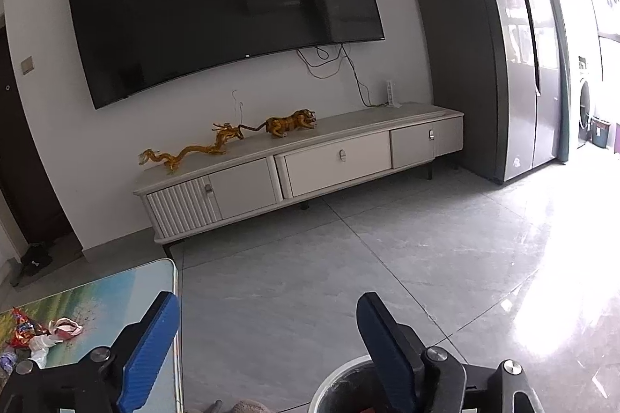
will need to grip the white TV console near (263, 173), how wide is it 32.9 cm
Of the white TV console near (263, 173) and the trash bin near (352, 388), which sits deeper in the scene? the white TV console
